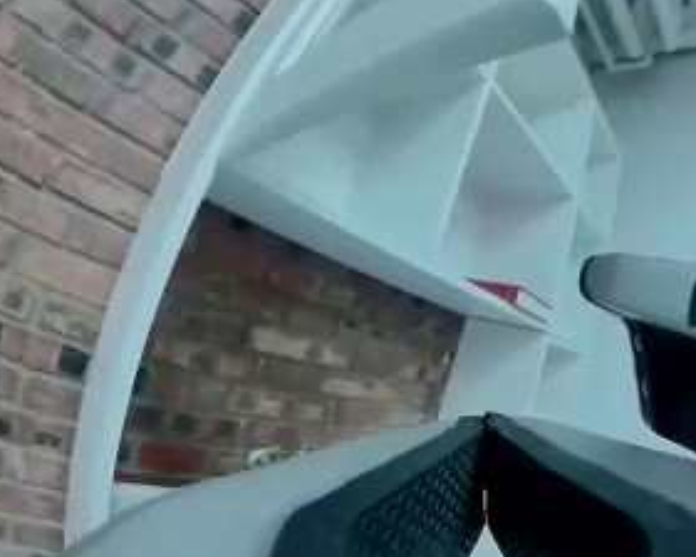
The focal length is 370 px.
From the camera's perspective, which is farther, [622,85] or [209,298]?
[622,85]

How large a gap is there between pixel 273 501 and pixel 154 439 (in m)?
0.65

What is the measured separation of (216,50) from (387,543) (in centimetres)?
69.1

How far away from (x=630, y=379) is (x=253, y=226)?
1.16m

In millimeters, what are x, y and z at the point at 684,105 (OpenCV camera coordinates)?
(1347, -713, 1017)

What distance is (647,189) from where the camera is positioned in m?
1.08

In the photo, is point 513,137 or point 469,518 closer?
point 469,518

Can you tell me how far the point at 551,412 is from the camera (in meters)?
0.89

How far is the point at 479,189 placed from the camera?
879 millimetres

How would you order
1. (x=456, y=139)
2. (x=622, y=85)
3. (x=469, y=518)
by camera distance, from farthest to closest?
(x=622, y=85), (x=456, y=139), (x=469, y=518)

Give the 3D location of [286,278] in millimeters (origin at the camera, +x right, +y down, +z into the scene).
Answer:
(-112, 1, 705)

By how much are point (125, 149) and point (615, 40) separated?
67.09 inches

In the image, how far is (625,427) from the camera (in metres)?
0.93

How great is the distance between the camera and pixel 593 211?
3.145ft

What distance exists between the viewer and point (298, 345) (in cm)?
73.8

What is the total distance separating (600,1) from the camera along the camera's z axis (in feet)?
3.15

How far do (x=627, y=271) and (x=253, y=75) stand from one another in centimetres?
32.4

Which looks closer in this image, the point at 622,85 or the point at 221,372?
the point at 221,372

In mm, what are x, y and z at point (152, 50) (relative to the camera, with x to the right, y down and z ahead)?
(-318, -329, 516)

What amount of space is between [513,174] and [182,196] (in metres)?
0.69

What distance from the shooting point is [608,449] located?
7.6cm

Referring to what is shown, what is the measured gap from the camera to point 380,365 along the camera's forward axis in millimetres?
859

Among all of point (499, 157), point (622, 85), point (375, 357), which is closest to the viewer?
point (499, 157)
